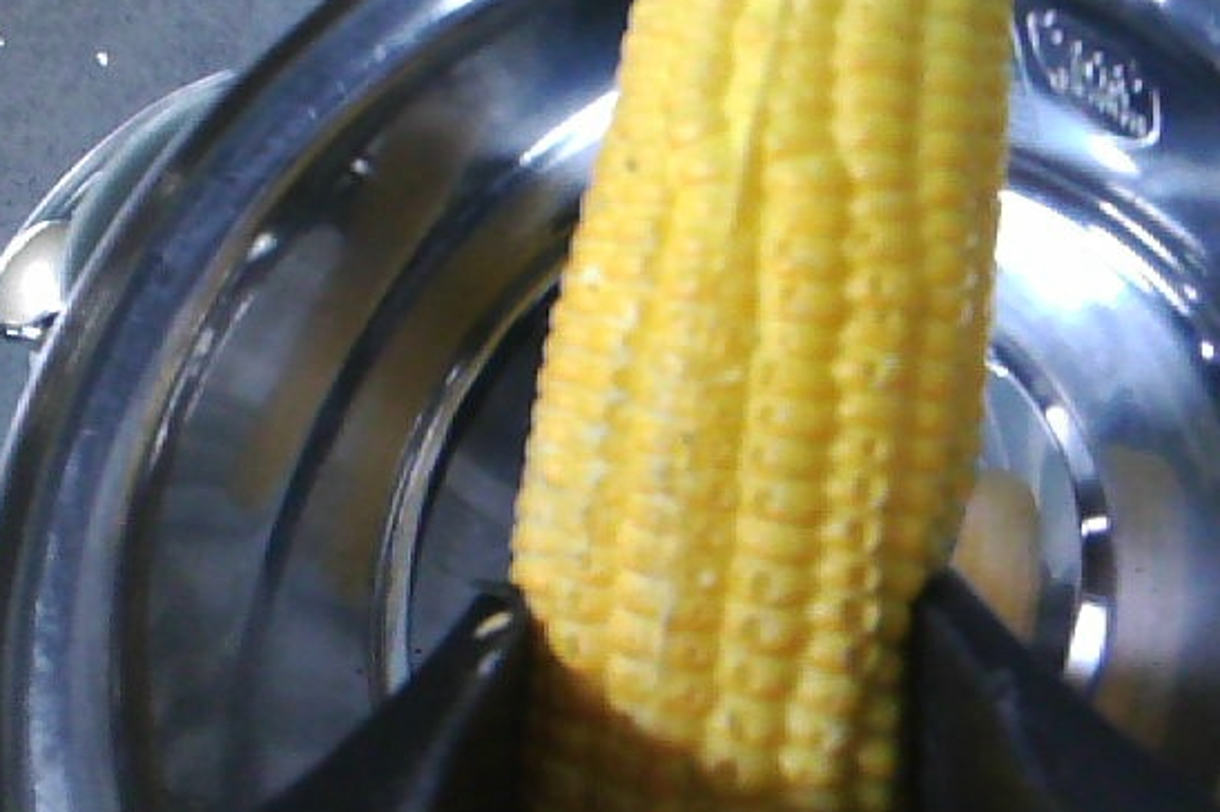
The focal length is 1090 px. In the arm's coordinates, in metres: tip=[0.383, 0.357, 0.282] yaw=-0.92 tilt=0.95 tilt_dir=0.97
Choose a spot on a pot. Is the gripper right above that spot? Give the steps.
Pot: at (259, 471)
Where the gripper would land: (704, 654)
Gap right in the image ~ -0.116 m
Gap up in the image ~ 0.063 m
Image right, in the arm's axes = (cos(yaw), sin(yaw)) = (cos(-0.92), sin(-0.92)) = (0.606, -0.796)
Image up, in the arm's axes = (-sin(yaw), cos(yaw)) = (0.796, 0.606)
Move = gap right * image right + gap up * image up = -0.116 * (0.606, -0.796) + 0.063 * (0.796, 0.606) = (-0.020, 0.131) m
New position = tip + move = (0.383, 0.357) + (-0.020, 0.131) = (0.363, 0.488) m
Length of the move = sqrt((-0.020)**2 + 0.131**2) = 0.133 m
Lined up (within 0.02 m)? 0.133 >= 0.02, so no
